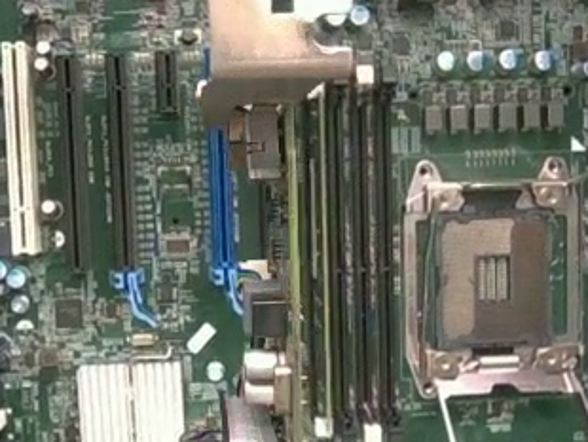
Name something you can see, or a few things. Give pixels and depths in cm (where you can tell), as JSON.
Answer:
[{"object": "gpu", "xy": [266, 76]}, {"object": "CPU socket", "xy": [488, 276], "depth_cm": 33.1}, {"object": "green motherboard", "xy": [165, 209], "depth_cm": 31.3}]

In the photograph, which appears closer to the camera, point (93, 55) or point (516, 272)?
point (93, 55)

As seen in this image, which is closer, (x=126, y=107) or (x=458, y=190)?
(x=126, y=107)

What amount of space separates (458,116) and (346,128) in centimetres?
4.6

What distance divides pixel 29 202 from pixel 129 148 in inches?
1.81

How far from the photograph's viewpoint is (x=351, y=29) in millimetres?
319

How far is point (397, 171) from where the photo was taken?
1.066ft

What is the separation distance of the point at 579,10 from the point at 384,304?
0.15 meters

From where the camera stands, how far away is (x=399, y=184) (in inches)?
12.81

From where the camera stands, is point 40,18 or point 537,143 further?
point 537,143

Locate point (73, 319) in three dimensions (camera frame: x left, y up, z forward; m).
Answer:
(0.094, -0.042, 0.309)

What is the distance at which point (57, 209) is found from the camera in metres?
0.30

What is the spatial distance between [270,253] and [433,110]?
90 mm

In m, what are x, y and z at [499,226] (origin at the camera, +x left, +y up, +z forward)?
(-0.087, -0.003, 0.329)

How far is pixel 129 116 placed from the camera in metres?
0.31

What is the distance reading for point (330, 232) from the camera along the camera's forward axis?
12.54 inches

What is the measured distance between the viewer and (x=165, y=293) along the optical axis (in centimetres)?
31.3

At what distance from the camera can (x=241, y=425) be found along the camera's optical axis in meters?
0.14
